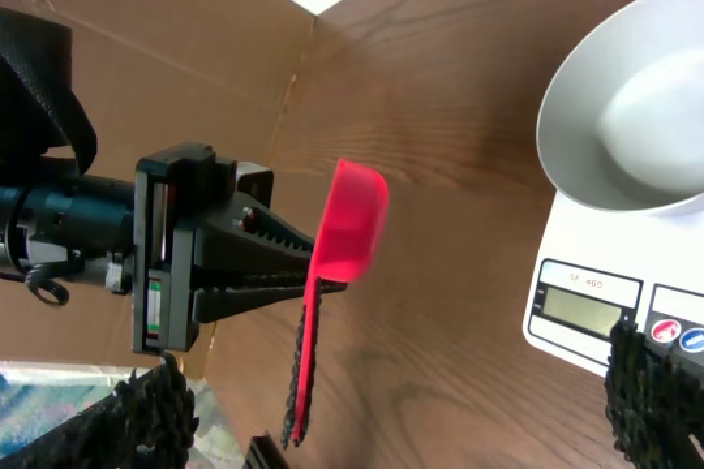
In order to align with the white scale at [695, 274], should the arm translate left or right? right
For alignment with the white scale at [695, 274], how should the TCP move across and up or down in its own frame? 0.165 m right / 0.041 m down
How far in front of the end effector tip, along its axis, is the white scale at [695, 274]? about 0.123 m
